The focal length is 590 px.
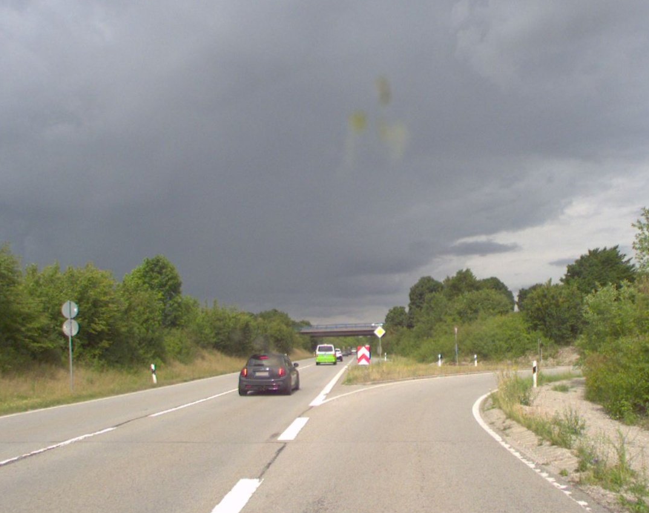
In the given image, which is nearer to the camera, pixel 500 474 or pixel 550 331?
pixel 500 474

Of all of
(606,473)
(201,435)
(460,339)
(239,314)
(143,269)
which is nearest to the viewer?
(606,473)

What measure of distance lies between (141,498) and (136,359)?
3117 cm

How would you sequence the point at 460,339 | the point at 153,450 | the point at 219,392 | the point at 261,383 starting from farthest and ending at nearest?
the point at 460,339, the point at 219,392, the point at 261,383, the point at 153,450

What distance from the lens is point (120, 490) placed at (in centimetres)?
624

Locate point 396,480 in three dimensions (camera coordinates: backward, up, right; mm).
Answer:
(-6315, -2500, 825)

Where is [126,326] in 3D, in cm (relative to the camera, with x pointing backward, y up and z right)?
(-3563, -428, -1158)

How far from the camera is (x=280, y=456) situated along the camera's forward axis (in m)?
8.10

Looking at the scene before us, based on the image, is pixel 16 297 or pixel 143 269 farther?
pixel 143 269

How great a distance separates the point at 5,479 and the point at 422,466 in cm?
507

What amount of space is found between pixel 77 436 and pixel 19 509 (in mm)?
5137

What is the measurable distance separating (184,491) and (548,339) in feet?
146

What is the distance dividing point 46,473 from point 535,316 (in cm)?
4548

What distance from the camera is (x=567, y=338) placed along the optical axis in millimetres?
46174

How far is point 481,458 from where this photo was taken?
7.44 m

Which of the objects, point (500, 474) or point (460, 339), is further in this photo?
point (460, 339)

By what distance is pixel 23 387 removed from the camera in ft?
74.0

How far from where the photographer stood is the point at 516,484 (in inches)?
233

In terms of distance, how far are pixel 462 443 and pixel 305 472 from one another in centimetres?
303

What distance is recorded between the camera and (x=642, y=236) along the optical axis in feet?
44.6

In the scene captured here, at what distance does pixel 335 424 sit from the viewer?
11254 mm

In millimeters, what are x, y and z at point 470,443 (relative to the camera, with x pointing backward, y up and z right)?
(-8754, -2883, 2306)

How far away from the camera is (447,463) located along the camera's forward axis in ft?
23.5
